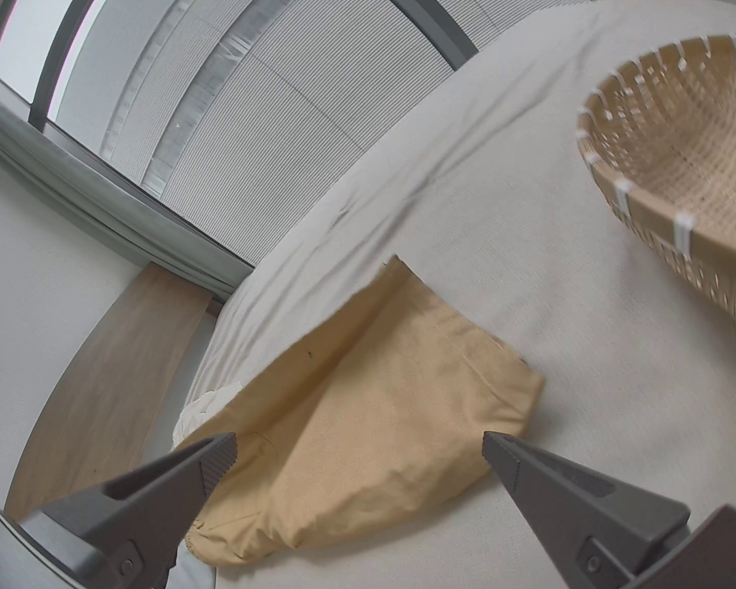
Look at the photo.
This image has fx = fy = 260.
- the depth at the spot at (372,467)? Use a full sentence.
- Seen from the camera, the spot at (372,467) lies at a depth of 16.2 cm.
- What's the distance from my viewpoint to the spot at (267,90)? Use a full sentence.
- The camera is separated from the spot at (267,90) by 88.2 cm.
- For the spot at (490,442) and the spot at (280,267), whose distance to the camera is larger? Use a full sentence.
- For the spot at (490,442) versus the spot at (280,267), the deeper object is the spot at (280,267).
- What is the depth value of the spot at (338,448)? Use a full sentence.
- In camera coordinates, the spot at (338,448) has a depth of 20.2 cm.
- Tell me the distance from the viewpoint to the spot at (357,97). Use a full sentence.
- The depth at the spot at (357,97) is 93.5 cm.
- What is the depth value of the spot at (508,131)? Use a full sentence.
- Looking through the camera, the spot at (508,131) is about 31.2 cm away.
